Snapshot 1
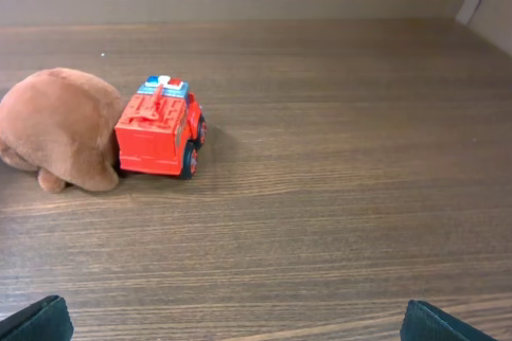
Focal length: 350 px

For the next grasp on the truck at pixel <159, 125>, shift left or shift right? left
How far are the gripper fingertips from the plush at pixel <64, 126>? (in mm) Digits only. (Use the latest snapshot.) 226
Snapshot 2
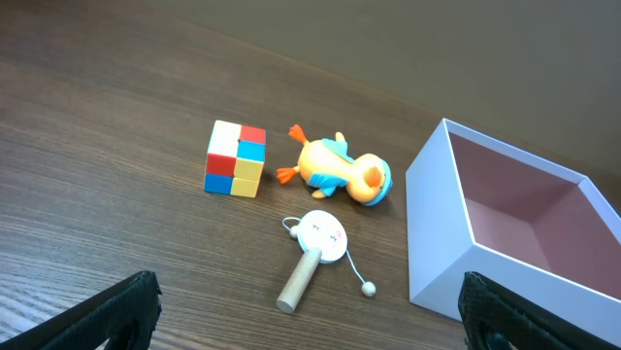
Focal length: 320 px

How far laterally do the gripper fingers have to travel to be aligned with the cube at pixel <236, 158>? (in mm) left by 64
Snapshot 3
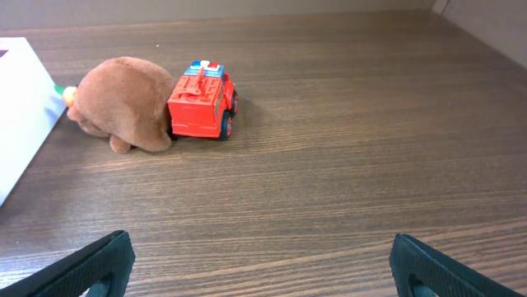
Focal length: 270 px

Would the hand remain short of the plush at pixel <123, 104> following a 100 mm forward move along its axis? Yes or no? yes
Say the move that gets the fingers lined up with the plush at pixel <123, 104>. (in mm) left by 136, up by 1
